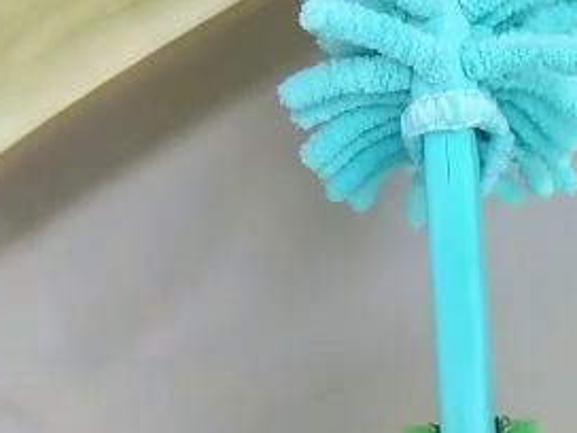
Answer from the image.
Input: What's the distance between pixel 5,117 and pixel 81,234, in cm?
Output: 16.5cm
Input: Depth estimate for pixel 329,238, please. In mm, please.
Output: 418mm
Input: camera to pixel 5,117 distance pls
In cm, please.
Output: 26.6cm
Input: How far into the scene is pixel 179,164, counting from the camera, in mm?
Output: 426mm
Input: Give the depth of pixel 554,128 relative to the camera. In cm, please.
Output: 13.2cm
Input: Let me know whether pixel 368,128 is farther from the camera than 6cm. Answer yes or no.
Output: yes
